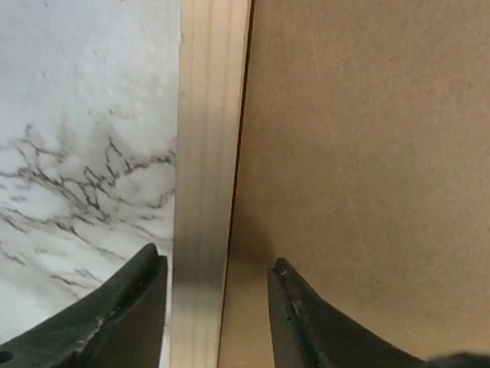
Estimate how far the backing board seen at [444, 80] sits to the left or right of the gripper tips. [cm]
5.6 cm to the right.

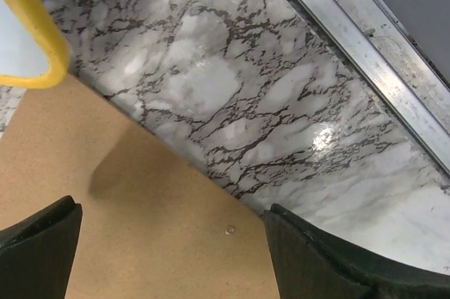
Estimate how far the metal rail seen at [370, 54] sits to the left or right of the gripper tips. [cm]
7.9 cm to the right.

